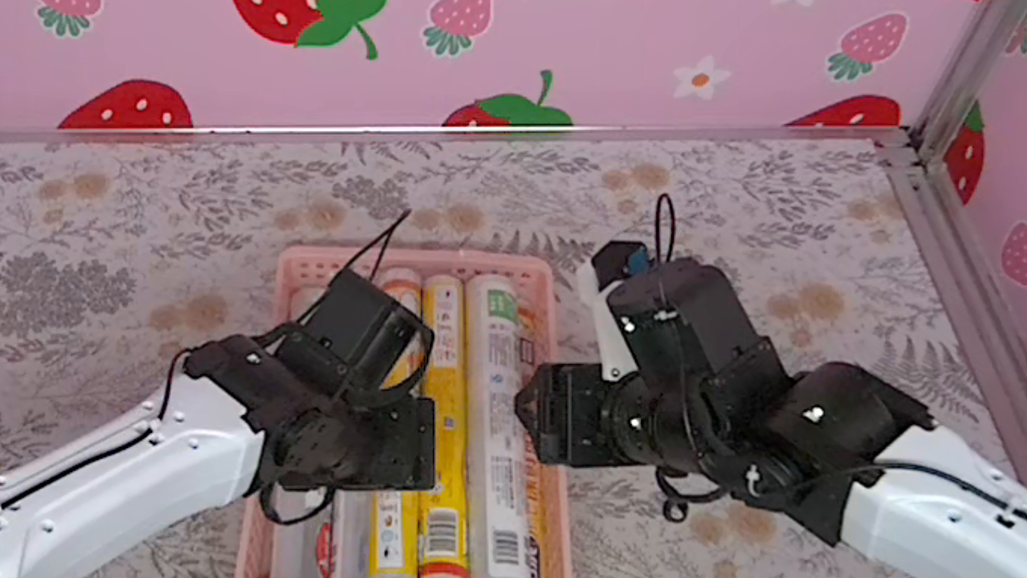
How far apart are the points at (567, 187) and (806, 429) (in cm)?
66.5
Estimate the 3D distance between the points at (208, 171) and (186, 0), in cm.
18.5
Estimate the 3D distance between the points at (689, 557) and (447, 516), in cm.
22.2
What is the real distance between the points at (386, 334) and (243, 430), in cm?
13.9
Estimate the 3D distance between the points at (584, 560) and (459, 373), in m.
0.19
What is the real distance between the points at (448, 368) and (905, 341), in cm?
46.3
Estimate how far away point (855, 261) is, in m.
1.13
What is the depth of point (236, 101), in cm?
123.5
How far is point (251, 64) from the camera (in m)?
1.20
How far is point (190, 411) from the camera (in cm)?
58.6
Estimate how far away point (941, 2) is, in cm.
113.8
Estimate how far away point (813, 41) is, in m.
1.18
